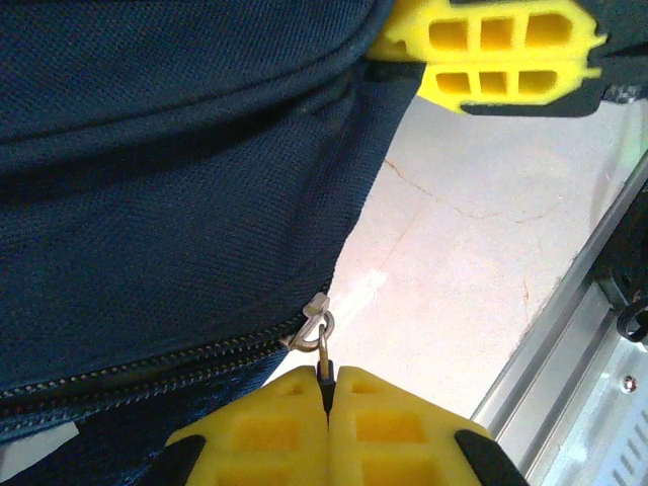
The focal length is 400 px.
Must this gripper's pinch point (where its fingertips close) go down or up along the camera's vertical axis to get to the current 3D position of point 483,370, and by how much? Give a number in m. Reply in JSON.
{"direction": "down", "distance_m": 0.030}

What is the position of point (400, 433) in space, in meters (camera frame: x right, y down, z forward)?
(0.014, 0.035, 0.072)

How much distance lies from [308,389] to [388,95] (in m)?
0.086

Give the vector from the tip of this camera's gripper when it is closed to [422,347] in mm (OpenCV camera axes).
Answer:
(44, 15, 91)

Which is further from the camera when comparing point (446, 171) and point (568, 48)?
point (446, 171)

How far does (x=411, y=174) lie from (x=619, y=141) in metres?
0.178

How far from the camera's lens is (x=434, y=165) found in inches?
7.71

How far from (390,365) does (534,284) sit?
10.2 cm

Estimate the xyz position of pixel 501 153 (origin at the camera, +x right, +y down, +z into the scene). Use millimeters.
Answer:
(97, -48, 216)

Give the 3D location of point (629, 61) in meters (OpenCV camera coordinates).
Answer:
(0.072, -0.043, 0.094)

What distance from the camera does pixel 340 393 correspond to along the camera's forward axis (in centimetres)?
7.7

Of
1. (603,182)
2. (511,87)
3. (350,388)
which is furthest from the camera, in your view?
(603,182)

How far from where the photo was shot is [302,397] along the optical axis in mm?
76

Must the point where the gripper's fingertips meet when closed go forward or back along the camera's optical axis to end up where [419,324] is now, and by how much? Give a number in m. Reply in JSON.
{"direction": "forward", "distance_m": 0.091}

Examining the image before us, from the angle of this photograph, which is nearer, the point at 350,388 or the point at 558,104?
the point at 350,388

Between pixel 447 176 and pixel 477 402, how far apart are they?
0.113m

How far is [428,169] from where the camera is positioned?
0.636 ft

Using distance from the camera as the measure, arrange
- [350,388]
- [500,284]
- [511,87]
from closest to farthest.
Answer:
[350,388], [511,87], [500,284]

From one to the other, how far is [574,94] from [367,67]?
58 mm

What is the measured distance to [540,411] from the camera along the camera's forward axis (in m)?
0.214

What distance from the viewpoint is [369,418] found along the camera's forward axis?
71mm

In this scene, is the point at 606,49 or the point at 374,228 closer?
the point at 606,49

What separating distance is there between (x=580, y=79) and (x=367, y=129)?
57 millimetres

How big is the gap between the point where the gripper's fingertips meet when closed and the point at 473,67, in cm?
9.3

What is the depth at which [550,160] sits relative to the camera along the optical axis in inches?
9.21

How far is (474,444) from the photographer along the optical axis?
5.9 centimetres

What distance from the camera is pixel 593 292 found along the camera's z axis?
0.242 metres
